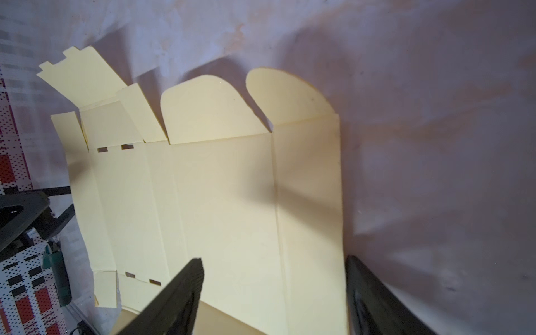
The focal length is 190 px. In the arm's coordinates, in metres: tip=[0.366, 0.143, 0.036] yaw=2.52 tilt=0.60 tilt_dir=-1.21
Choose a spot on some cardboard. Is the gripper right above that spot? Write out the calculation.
Cardboard: at (229, 194)
Going straight down, the gripper lands at: (288, 246)
Gap right in the picture ≈ -0.042 m
Gap up in the picture ≈ 0.025 m
Picture right, in the arm's axes = (cos(yaw), sin(yaw)) = (cos(2.52), sin(2.52)) = (-0.813, 0.582)
Picture up, in the arm's axes = (-sin(yaw), cos(yaw)) = (-0.582, -0.813)
Move = gap right × picture right + gap up × picture up = -0.042 × (-0.813, 0.582) + 0.025 × (-0.582, -0.813) = (0.020, -0.045) m
New position = tip + move = (0.366, 0.143) + (0.020, -0.045) = (0.386, 0.098) m
Length of the move = √(0.020² + (-0.045)²) = 0.049 m
Lined up (within 0.02 m)? 0.049 ≥ 0.02, so no
